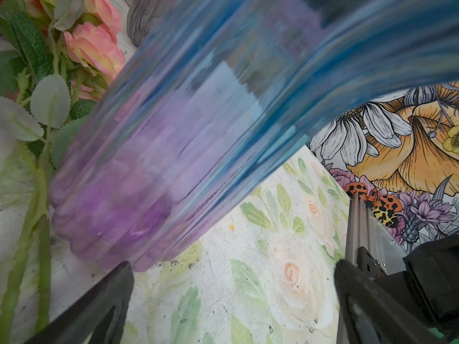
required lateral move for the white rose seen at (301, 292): right
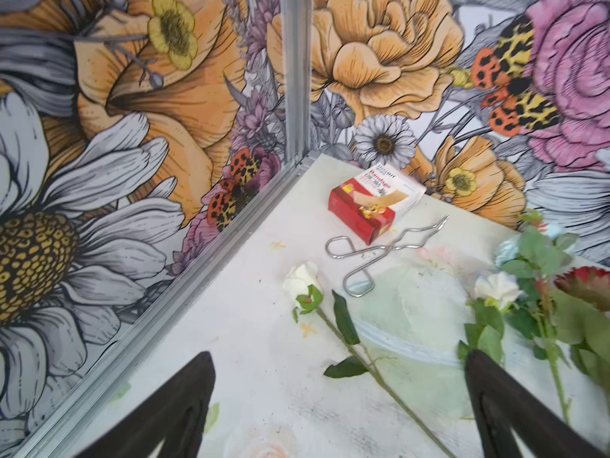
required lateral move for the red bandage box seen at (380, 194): right
